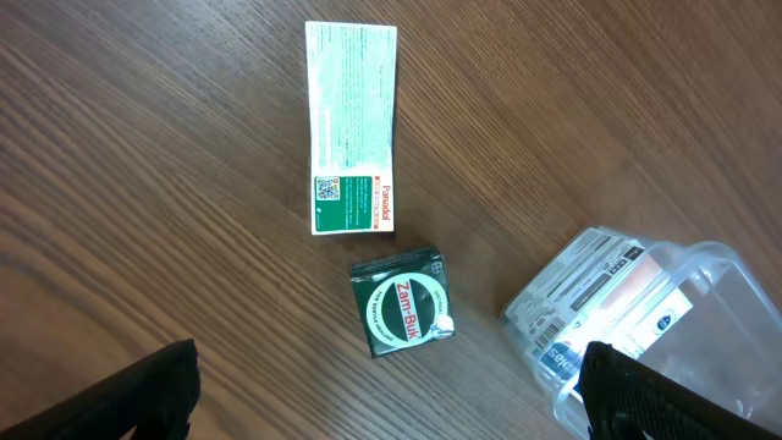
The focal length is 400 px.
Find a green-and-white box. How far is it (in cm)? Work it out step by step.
Position in the image: (351, 49)
Edge pixels: (310, 128), (392, 128)
Apparent span = 392 − 310 = 82 px
True span ≈ 4.7 cm
Distance from the camera = focal length × true span ÷ apparent span = 400 × 4.7 ÷ 82 = 22.9 cm
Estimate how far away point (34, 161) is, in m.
0.23
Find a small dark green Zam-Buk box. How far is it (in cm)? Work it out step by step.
Position in the image: (400, 282)
Edge pixels: (359, 312), (448, 290)
Apparent span = √((448 − 359)² + (312 − 290)²) = 92 px
True span ≈ 6.1 cm
Distance from the camera = focal length × true span ÷ apparent span = 400 × 6.1 ÷ 92 = 26.5 cm
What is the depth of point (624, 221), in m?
0.31
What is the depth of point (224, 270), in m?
0.26
